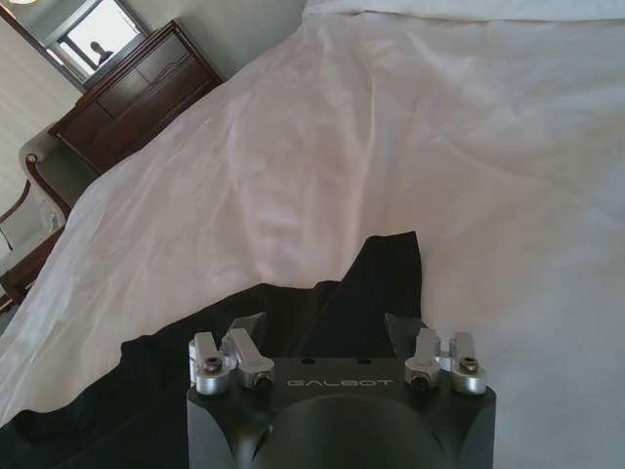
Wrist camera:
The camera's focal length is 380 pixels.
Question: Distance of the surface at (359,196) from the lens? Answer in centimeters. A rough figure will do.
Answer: 38 centimeters

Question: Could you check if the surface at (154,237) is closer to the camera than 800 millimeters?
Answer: Yes

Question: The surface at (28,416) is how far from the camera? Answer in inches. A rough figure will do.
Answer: 17 inches

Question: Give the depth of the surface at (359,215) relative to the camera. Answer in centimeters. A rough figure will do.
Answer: 36 centimeters

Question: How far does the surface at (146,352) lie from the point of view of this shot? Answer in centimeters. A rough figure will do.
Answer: 41 centimeters

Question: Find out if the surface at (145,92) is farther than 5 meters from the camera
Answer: No

